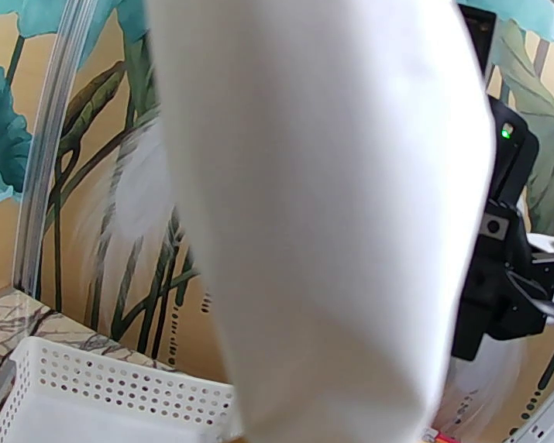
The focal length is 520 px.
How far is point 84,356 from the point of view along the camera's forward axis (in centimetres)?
58.9

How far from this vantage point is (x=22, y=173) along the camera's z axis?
80.5 cm

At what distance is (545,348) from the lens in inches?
28.24

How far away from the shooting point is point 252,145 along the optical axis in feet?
0.150

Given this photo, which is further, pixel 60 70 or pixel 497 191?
pixel 60 70

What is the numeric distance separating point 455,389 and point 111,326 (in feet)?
1.927

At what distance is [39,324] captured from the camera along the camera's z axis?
2.455 feet

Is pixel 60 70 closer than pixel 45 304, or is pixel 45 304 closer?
pixel 60 70

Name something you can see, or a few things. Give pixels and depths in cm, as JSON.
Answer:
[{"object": "napkin", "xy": [310, 176], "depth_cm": 4.5}, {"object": "white basket", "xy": [100, 409], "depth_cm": 60.4}]

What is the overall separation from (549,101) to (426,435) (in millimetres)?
540

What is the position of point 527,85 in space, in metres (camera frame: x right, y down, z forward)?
(0.356, -0.192, 0.660)

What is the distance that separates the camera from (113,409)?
60.8cm

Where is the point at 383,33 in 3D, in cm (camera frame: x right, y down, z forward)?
(0.9, -1.6, 4.1)

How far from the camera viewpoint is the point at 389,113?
42 millimetres

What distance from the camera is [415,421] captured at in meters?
0.050

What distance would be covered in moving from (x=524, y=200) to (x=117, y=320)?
0.689 meters

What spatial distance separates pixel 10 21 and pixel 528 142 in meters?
0.697
